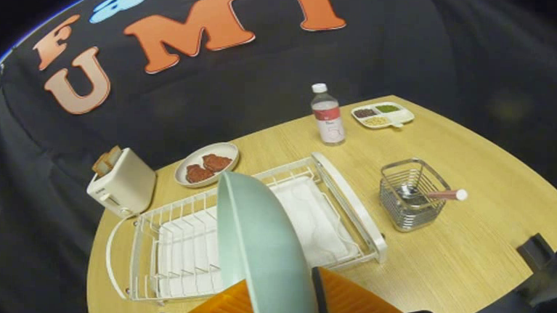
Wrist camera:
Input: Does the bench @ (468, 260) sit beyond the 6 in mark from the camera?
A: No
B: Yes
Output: B: Yes
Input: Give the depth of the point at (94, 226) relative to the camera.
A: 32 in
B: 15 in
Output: A: 32 in
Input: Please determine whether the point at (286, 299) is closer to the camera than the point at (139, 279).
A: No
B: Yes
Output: B: Yes
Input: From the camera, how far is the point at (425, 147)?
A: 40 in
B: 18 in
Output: B: 18 in
